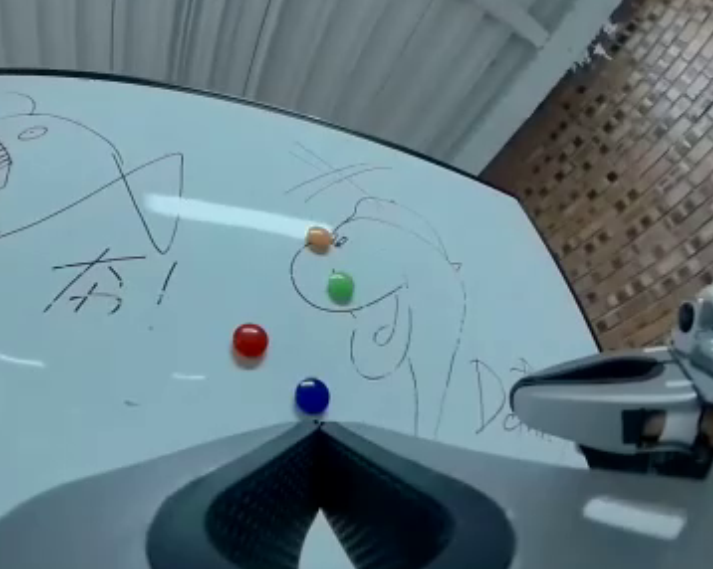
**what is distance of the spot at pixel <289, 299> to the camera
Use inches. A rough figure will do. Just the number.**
11

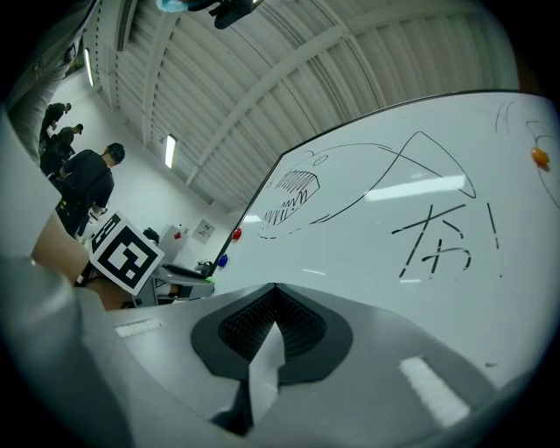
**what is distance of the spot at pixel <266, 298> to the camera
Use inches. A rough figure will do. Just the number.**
3

